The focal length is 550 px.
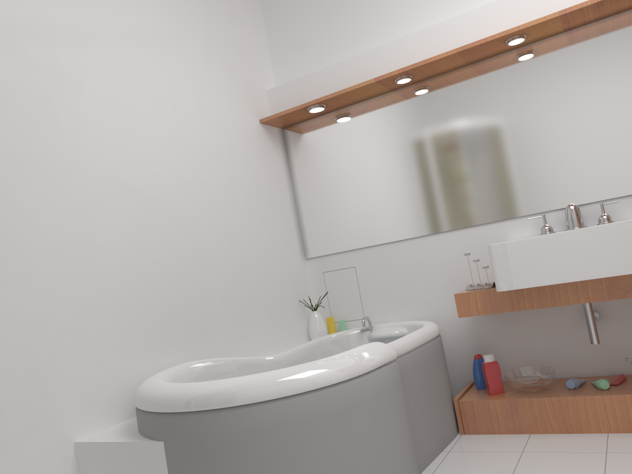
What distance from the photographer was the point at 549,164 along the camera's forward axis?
2.86m

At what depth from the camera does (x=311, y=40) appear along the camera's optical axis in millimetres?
3549

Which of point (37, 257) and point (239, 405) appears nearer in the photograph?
point (239, 405)

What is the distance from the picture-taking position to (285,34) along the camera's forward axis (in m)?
3.65

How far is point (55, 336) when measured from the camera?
1992 mm

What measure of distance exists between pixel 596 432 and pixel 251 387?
1.73 m

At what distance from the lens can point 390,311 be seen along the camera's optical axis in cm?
333

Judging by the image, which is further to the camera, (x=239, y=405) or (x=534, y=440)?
(x=534, y=440)

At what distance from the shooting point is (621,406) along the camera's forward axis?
2.42 m

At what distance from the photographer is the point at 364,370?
1805 mm

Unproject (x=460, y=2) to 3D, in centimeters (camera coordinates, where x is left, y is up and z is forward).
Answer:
(-81, 132, 307)

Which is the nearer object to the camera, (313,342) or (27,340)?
(27,340)

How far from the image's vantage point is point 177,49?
289 cm

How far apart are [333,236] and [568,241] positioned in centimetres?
152

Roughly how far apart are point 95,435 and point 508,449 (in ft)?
5.77

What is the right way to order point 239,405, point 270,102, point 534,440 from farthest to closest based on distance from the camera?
point 270,102 > point 534,440 > point 239,405

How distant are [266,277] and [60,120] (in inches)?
56.1

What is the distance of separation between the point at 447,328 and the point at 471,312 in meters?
0.45

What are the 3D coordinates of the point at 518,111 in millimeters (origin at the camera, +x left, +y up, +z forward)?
(-1082, 672, 2930)

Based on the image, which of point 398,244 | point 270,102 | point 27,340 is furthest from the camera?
point 270,102

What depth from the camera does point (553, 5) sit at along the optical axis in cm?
271

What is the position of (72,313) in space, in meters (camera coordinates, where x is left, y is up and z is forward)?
(0.92, -0.29, 2.07)

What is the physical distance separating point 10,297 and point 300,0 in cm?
263
